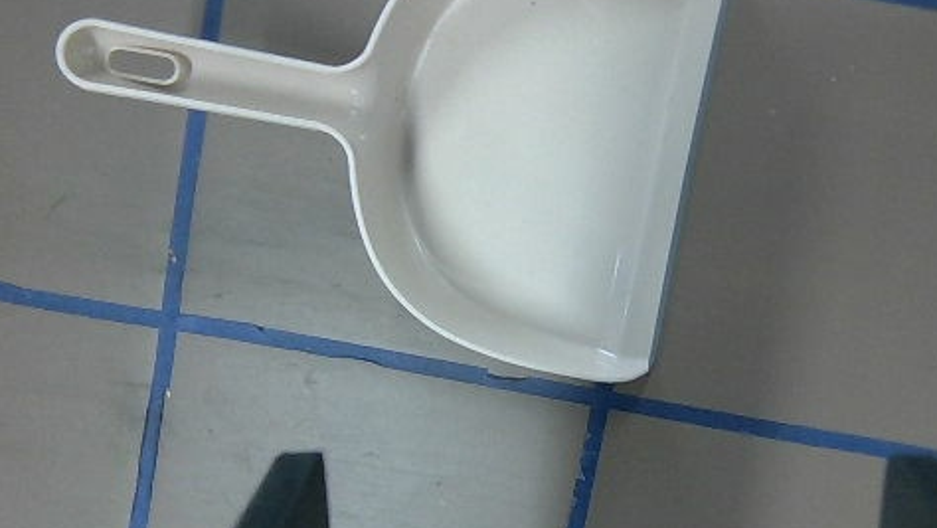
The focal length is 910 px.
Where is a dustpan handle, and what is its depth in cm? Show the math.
Location: (111, 58)
Edges: (59, 44), (369, 106)
Size in the image = √((369 − 59)² + (106 − 44)²) = 316 px
Actual size ≈ 14.9 cm
Depth = focal length × actual size ÷ size in the image = 910 × 14.9 ÷ 316 = 42.9 cm
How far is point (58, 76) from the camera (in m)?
0.49
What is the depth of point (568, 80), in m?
0.49
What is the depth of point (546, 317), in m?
0.50
